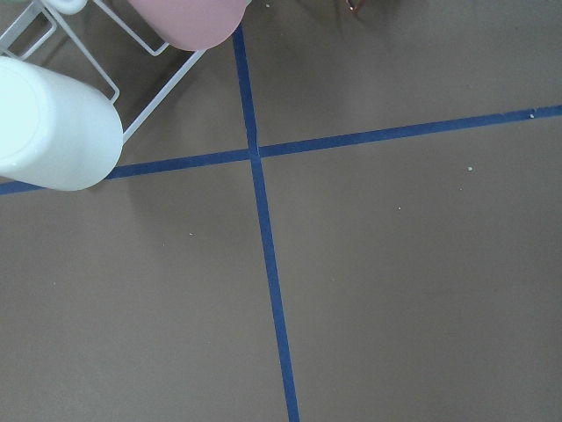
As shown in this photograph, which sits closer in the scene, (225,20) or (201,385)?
(225,20)

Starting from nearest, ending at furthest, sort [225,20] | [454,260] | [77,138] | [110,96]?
[77,138], [225,20], [110,96], [454,260]

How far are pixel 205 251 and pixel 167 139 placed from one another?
0.11 meters

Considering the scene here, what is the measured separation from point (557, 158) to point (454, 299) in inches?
6.61

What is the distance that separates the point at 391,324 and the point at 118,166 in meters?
0.29

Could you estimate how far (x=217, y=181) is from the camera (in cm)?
37.3

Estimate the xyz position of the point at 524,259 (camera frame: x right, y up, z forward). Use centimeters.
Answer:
(23.5, -4.5, 39.3)

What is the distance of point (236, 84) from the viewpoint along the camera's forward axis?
1.216ft

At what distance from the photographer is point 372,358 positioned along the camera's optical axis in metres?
0.39

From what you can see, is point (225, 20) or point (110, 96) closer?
point (225, 20)

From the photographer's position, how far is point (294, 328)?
38.3 cm

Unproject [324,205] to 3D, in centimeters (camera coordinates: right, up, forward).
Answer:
(4.1, 0.7, 38.0)

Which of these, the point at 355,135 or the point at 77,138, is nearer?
the point at 77,138

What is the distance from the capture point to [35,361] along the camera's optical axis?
0.37 metres

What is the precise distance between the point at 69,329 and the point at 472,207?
0.39 metres

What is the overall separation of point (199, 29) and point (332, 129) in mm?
149

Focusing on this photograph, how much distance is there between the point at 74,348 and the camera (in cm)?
37.1

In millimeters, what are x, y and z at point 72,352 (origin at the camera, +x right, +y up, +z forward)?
(-190, -128, 371)

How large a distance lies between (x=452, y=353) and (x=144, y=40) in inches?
16.08

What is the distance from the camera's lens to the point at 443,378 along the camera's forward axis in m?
0.39

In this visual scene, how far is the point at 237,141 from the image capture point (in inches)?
14.67

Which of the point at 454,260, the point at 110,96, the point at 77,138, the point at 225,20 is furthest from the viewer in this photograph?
the point at 454,260

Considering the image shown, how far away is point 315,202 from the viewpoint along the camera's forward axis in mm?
379
